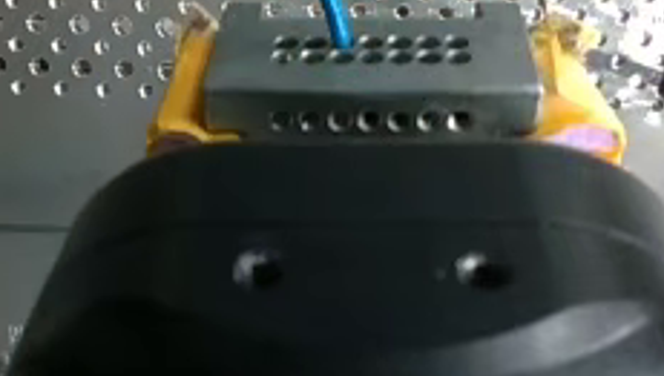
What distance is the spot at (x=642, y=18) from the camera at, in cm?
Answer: 39.1 cm.
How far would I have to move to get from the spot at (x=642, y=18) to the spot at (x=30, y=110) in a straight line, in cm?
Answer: 29.0 cm.
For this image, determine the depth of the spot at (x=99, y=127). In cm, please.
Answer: 41.3 cm.
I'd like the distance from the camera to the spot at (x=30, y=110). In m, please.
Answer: 0.412 m.
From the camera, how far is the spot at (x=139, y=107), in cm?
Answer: 40.9 cm.
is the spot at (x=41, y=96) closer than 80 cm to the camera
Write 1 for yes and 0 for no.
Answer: 1
